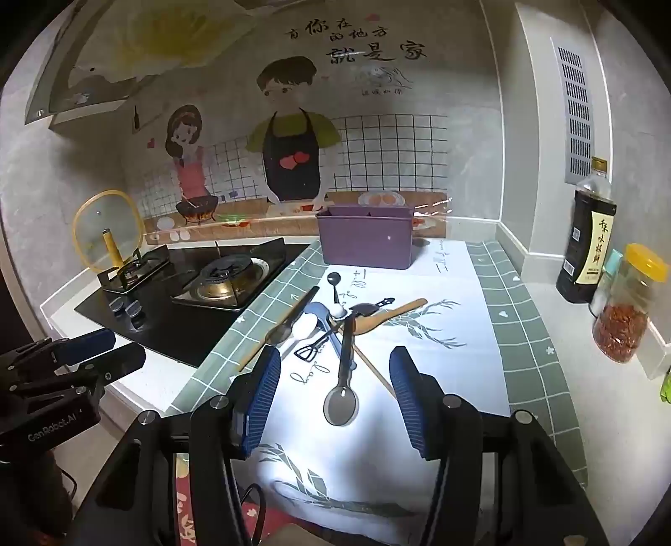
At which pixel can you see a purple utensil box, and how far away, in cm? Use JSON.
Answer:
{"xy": [366, 237], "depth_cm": 48.5}

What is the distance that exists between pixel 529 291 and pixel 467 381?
0.265 metres

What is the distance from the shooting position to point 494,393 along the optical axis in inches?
9.12

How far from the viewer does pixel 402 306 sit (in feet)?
1.265

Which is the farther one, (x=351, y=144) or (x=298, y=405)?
(x=351, y=144)

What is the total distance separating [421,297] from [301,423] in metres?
0.278

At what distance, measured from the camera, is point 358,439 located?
0.215m

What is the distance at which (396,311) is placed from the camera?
378mm

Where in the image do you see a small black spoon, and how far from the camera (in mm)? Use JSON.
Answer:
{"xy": [334, 281], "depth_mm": 481}

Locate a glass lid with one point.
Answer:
(107, 231)

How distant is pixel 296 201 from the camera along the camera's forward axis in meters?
0.684

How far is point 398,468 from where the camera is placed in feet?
0.599

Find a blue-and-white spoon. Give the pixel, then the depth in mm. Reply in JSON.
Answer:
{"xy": [313, 319], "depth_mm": 363}

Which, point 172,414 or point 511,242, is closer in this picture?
point 172,414

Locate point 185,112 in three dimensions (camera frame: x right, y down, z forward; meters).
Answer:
(-0.484, -0.564, 0.600)

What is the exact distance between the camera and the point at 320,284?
0.478 m

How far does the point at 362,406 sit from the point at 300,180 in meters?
0.582

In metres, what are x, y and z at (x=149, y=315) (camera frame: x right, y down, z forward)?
(-0.383, 0.062, 0.436)

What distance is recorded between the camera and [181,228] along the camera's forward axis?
2.776 ft

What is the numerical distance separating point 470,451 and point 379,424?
202 mm

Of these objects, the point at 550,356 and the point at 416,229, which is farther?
the point at 416,229

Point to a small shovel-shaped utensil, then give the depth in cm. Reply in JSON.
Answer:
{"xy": [313, 351], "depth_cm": 33.1}

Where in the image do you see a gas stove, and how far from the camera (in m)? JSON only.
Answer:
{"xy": [210, 282], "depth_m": 0.464}
